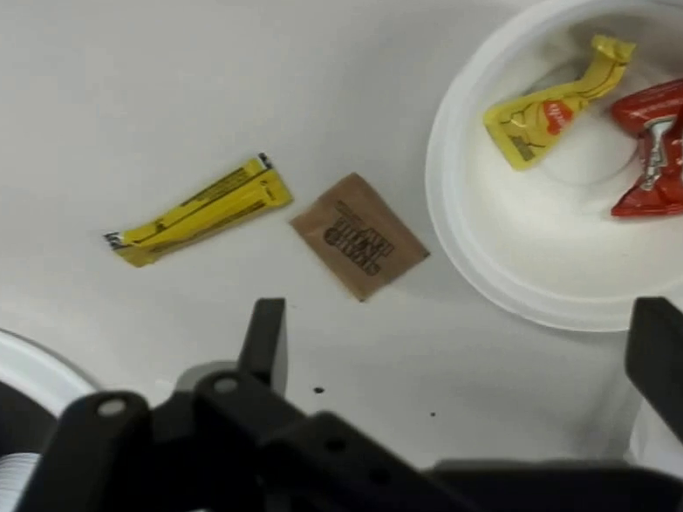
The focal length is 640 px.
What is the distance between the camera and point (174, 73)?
31.5cm

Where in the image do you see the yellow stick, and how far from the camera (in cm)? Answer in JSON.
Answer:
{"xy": [201, 214], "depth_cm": 34.6}

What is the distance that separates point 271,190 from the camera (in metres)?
0.34

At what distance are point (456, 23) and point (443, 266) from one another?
12.7cm

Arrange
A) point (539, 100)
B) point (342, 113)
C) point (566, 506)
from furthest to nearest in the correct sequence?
point (342, 113)
point (539, 100)
point (566, 506)

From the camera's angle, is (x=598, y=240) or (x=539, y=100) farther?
(x=598, y=240)

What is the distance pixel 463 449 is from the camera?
0.41 metres

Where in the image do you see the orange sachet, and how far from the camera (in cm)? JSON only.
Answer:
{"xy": [362, 236], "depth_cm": 34.2}

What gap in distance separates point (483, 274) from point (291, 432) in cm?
20.3

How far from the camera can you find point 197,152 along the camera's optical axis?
0.33 m

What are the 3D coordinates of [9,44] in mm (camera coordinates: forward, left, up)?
(320, 167, 106)

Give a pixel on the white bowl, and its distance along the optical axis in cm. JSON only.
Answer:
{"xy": [564, 258], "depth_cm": 31.4}

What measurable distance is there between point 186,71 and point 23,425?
0.26 m

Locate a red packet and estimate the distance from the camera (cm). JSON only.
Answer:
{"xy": [655, 154], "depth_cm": 30.0}

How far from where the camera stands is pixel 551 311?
29.1 cm

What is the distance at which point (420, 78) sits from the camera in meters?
0.30

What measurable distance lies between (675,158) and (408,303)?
0.502ft

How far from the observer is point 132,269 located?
37.5cm

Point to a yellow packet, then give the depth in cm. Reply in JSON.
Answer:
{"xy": [546, 119], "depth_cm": 28.9}

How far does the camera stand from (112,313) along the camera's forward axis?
39.3 centimetres

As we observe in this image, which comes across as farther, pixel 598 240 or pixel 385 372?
pixel 385 372

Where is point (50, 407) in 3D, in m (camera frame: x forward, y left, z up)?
(0.390, 0.176, -0.092)
